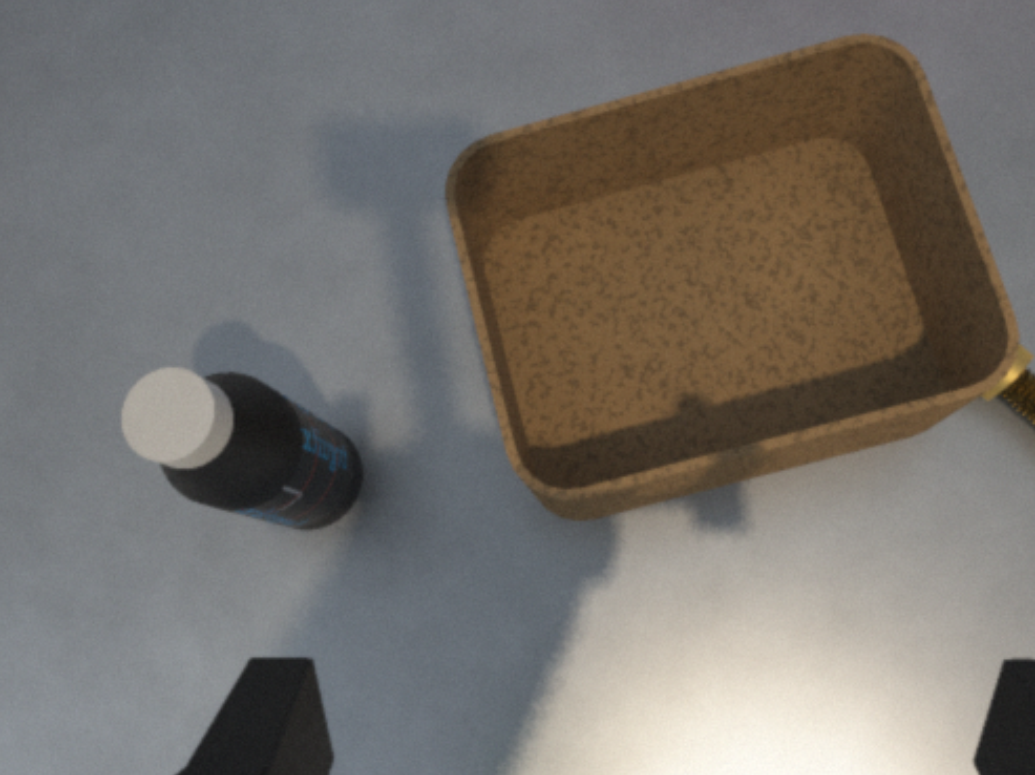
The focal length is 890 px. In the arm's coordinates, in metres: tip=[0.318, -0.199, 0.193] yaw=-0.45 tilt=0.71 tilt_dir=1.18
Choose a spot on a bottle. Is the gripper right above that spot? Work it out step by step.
Bottle: at (242, 448)
Spot straight below the gripper: (641, 655)
Offset right in the image ≈ -0.131 m
Offset up in the image ≈ 0.070 m
Image right, in the arm's axes = (cos(yaw), sin(yaw)) = (cos(-0.45), sin(-0.45)) = (0.900, -0.435)
Image up, in the arm's axes = (-sin(yaw), cos(yaw)) = (0.435, 0.900)
Move = offset right × image right + offset up × image up = -0.131 × (0.900, -0.435) + 0.070 × (0.435, 0.900) = (-0.087, 0.120) m
Goal = tip + move = (0.318, -0.199) + (-0.087, 0.120) = (0.231, -0.079) m
Length of the move = √((-0.087)² + 0.120²) = 0.148 m
Lined up (within 0.02 m)? 0.148 ≥ 0.02, so no
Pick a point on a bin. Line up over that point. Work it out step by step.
Bin: at (727, 278)
Spot straight below the gripper: (641, 655)
Offset right in the image ≈ 0.041 m
Offset up in the image ≈ 0.163 m
Image right, in the arm's axes = (cos(yaw), sin(yaw)) = (cos(-0.45), sin(-0.45)) = (0.900, -0.435)
Image up, in the arm's axes = (-sin(yaw), cos(yaw)) = (0.435, 0.900)
Move = offset right × image right + offset up × image up = 0.041 × (0.900, -0.435) + 0.163 × (0.435, 0.900) = (0.108, 0.129) m
Goal = tip + move = (0.318, -0.199) + (0.108, 0.129) = (0.426, -0.070) m
Length of the move = √(0.108² + 0.129²) = 0.168 m
Lined up before the move (within 0.02 m)? 0.168 ≥ 0.02, so no
